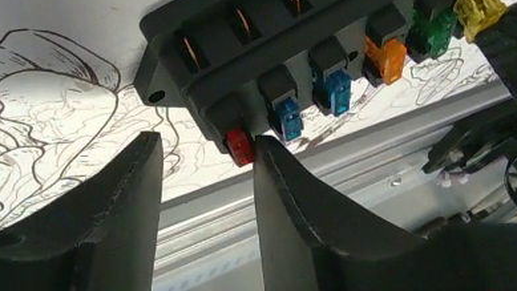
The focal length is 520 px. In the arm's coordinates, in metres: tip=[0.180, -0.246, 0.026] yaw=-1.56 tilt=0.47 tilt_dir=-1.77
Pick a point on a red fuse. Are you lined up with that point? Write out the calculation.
Red fuse: pixel (239, 141)
Spot straight below the gripper: (170, 106)
Gap right in the picture: about 0.009 m
Gap up in the picture: about 0.013 m (measured in the arm's xy plane; from this camera angle, the point appears below the landing spot)
Picture right, in the arm's axes = (cos(yaw), sin(yaw)) = (cos(-1.56), sin(-1.56)) = (0.011, -1.000)
Picture up, in the arm's axes = (-sin(yaw), cos(yaw)) = (1.000, 0.011)
Move = gap right * picture right + gap up * picture up = 0.009 * (0.011, -1.000) + 0.013 * (1.000, 0.011) = (0.013, -0.009) m
New position = tip + move = (0.180, -0.246) + (0.013, -0.009) = (0.193, -0.255) m
Distance to move = sqrt(0.013^2 + (-0.009)^2) = 0.016 m
Lined up (within 0.02 m)? 0.016 < 0.02, so yes
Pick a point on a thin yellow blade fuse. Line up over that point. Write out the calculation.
Thin yellow blade fuse: pixel (481, 11)
Spot straight below the gripper: (170, 106)
Gap right in the picture: about 0.082 m
Gap up in the picture: about 0.028 m
Picture right, in the arm's axes = (cos(yaw), sin(yaw)) = (cos(-1.56), sin(-1.56)) = (0.011, -1.000)
Picture up, in the arm's axes = (-sin(yaw), cos(yaw)) = (1.000, 0.011)
Move = gap right * picture right + gap up * picture up = 0.082 * (0.011, -1.000) + 0.028 * (1.000, 0.011) = (0.029, -0.082) m
New position = tip + move = (0.180, -0.246) + (0.029, -0.082) = (0.209, -0.328) m
Distance to move = sqrt(0.029^2 + (-0.082)^2) = 0.087 m
Lined up before the move (within 0.02 m)? 0.087 >= 0.02, so no
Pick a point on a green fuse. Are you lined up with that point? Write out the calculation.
Green fuse: pixel (433, 32)
Spot straight below the gripper: (170, 106)
Gap right in the picture: about 0.070 m
Gap up in the picture: about 0.022 m
Picture right, in the arm's axes = (cos(yaw), sin(yaw)) = (cos(-1.56), sin(-1.56)) = (0.011, -1.000)
Picture up, in the arm's axes = (-sin(yaw), cos(yaw)) = (1.000, 0.011)
Move = gap right * picture right + gap up * picture up = 0.070 * (0.011, -1.000) + 0.022 * (1.000, 0.011) = (0.023, -0.070) m
New position = tip + move = (0.180, -0.246) + (0.023, -0.070) = (0.203, -0.316) m
Distance to move = sqrt(0.023^2 + (-0.070)^2) = 0.074 m
Lined up (within 0.02 m)? 0.074 >= 0.02, so no
